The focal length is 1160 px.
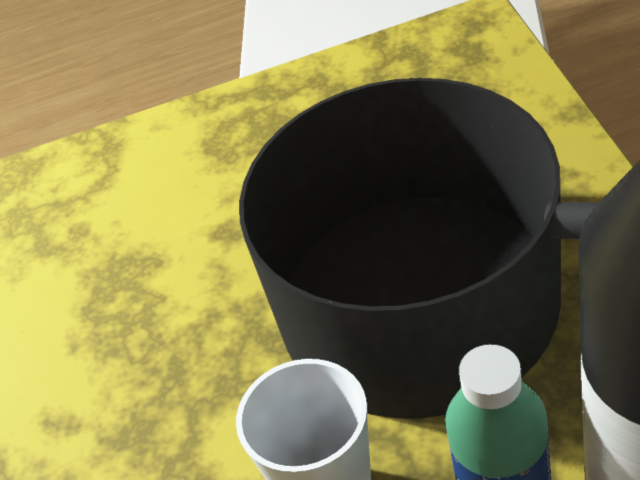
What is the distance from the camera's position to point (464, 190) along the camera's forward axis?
840 mm

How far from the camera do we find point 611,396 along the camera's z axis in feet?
1.731

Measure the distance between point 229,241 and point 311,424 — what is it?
0.710 feet

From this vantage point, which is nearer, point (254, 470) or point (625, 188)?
point (625, 188)

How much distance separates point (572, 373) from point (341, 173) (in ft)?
0.710

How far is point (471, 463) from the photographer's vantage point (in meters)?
0.597

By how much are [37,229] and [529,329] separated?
413mm

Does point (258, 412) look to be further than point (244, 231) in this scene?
No

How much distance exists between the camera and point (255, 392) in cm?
65.6

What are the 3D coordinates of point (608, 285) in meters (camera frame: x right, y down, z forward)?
(0.120, 0.019, 0.479)

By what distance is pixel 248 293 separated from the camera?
0.831 m

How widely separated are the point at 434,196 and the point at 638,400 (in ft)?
1.186

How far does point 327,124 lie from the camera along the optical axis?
2.600 ft

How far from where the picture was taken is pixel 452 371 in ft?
2.293

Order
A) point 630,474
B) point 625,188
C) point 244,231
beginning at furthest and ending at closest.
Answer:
point 244,231 > point 630,474 > point 625,188

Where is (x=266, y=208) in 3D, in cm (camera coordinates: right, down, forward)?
(-3.6, -2.1, 77.4)

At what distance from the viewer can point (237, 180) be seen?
913mm

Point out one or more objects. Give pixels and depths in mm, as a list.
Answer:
- pot [410, 235]: 835 mm
